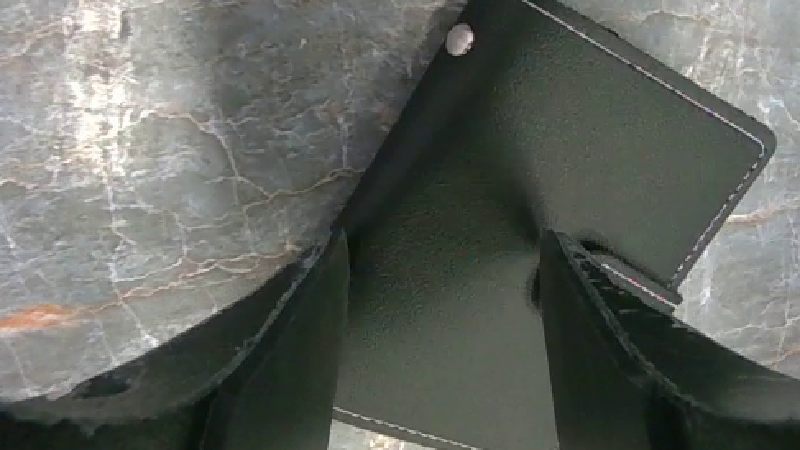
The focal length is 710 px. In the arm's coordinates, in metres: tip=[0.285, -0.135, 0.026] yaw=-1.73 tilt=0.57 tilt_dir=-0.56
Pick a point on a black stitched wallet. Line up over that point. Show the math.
Black stitched wallet: at (602, 135)
Going straight down, the gripper lands at: (437, 237)
Error right in the picture ≈ 0.036 m
Error up in the picture ≈ 0.021 m
Picture right, in the arm's axes = (cos(yaw), sin(yaw)) = (cos(-1.73), sin(-1.73)) = (-0.159, -0.987)
Picture up, in the arm's axes = (-sin(yaw), cos(yaw)) = (0.987, -0.159)
Move = error right × picture right + error up × picture up = 0.036 × (-0.159, -0.987) + 0.021 × (0.987, -0.159) = (0.015, -0.039) m
New position = tip + move = (0.285, -0.135) + (0.015, -0.039) = (0.300, -0.174) m
Length of the move = √(0.015² + (-0.039)²) = 0.042 m
Lined up to begin with (within 0.02 m)? 0.042 ≥ 0.02, so no
